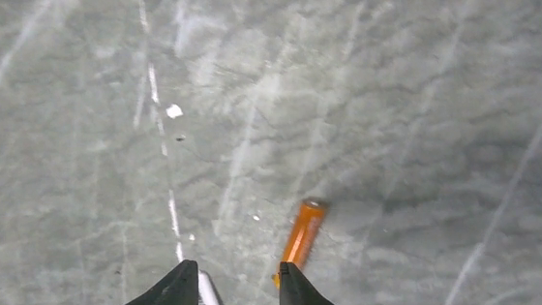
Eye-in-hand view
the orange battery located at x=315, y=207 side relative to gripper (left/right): right
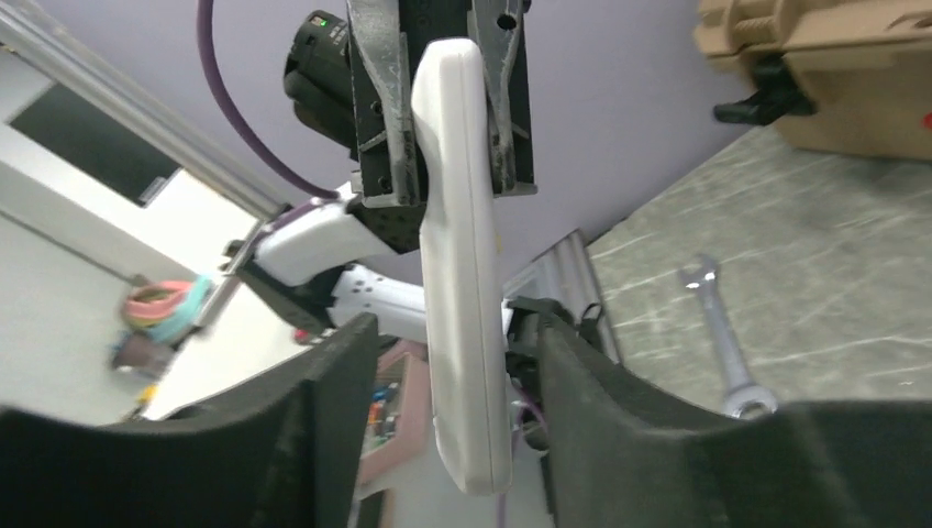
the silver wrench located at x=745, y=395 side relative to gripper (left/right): right
